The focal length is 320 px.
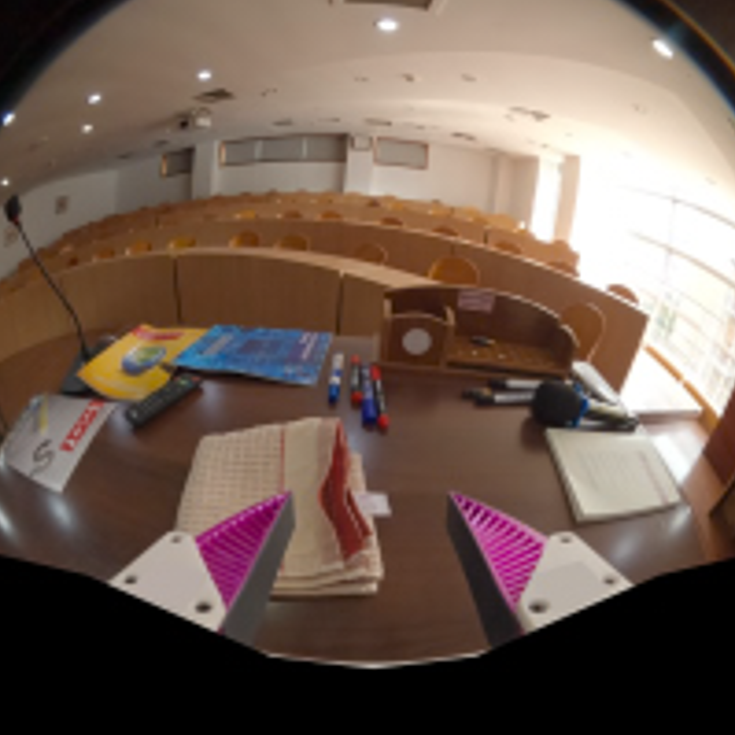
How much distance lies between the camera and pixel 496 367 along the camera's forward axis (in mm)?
588

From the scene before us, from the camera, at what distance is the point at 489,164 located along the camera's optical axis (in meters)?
5.788

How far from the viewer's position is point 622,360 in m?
1.955

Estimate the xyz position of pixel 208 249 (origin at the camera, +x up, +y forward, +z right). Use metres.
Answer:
(1.059, 2.495, -1.415)

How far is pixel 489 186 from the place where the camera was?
6.042 m

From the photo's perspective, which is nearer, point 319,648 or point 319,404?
point 319,648

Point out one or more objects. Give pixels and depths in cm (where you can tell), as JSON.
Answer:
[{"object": "folded towel", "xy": [293, 500]}, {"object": "white paper", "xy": [618, 474], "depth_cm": 36.2}, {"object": "dark brown table", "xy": [422, 463], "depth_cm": 39.8}, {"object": "white box", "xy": [53, 437]}]

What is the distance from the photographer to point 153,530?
25.9 cm

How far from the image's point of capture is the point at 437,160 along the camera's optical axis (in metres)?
5.852

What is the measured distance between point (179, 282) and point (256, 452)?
9.217 ft

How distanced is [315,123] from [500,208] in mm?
4310

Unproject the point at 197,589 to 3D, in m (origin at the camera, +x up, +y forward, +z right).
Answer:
(-0.061, 0.063, -0.048)

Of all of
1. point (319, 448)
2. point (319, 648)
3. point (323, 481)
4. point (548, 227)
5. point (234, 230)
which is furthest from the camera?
point (548, 227)

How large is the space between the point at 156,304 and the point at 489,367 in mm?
3093

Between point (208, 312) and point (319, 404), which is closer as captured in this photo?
point (319, 404)

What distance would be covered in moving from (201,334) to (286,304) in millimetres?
1602

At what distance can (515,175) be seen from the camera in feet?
18.615

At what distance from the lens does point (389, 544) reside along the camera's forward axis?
293 mm
